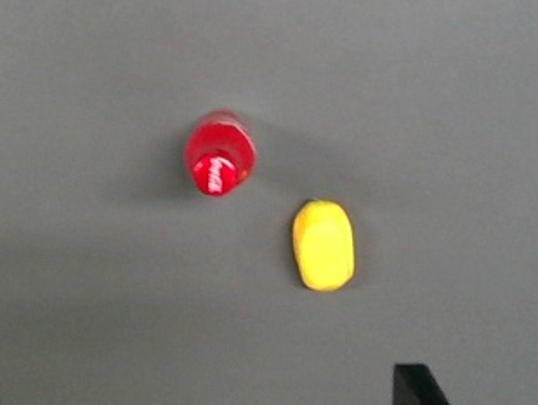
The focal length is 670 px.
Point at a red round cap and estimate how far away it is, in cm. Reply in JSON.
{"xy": [216, 172], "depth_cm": 41.3}
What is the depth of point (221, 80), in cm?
59.2
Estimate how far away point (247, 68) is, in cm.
59.0
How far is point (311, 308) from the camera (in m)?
0.620
